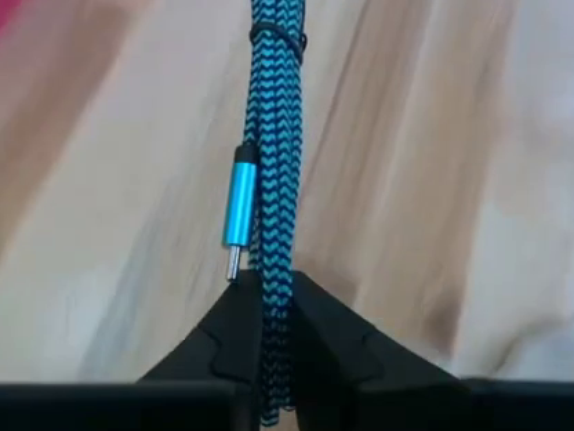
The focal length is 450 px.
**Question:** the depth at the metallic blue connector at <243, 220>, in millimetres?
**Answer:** approximately 96 millimetres

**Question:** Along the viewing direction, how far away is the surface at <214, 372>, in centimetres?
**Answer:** approximately 5.9 centimetres

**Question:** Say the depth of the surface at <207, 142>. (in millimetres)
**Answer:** approximately 184 millimetres

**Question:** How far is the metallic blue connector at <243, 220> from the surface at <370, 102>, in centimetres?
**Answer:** approximately 13.5 centimetres

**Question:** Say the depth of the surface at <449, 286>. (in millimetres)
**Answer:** approximately 190 millimetres

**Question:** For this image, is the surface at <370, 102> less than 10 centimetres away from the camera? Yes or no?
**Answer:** no

